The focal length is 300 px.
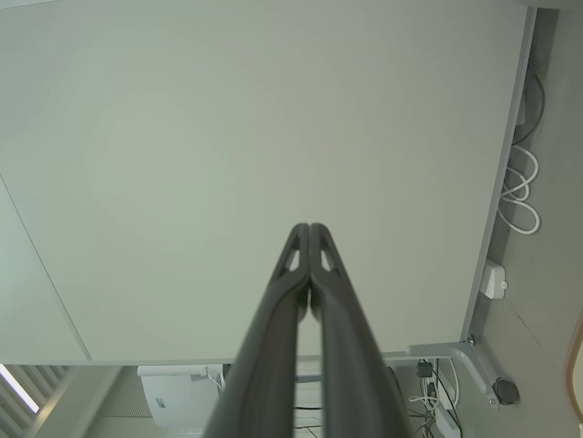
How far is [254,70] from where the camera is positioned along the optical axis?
1.883ft

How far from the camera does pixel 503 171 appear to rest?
631 millimetres

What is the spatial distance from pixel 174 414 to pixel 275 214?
1.077 meters

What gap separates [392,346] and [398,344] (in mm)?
18

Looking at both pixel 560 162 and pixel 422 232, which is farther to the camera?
pixel 422 232

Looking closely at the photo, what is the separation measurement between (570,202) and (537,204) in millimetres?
88

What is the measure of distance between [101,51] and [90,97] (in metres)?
0.093

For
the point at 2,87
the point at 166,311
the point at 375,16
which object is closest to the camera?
the point at 375,16

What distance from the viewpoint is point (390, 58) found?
549 mm

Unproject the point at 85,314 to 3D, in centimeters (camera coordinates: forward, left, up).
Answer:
(87.3, 58.7, -27.3)

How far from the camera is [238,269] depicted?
2.565ft

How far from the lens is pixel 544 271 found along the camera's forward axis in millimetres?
604

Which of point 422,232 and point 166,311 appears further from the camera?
point 166,311

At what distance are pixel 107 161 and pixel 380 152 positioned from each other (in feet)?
1.947

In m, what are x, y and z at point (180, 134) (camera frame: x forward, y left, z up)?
(0.635, 0.231, 0.176)

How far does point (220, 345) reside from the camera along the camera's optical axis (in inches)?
35.88

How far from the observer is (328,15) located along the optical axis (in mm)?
526

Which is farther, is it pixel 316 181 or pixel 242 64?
pixel 316 181

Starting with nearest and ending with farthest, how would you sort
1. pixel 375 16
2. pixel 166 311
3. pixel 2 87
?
1. pixel 375 16
2. pixel 2 87
3. pixel 166 311

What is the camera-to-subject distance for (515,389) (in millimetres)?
715

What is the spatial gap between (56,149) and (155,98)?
25.8cm

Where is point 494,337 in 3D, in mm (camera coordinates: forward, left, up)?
(816, -590, -348)

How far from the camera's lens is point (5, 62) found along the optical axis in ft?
1.911
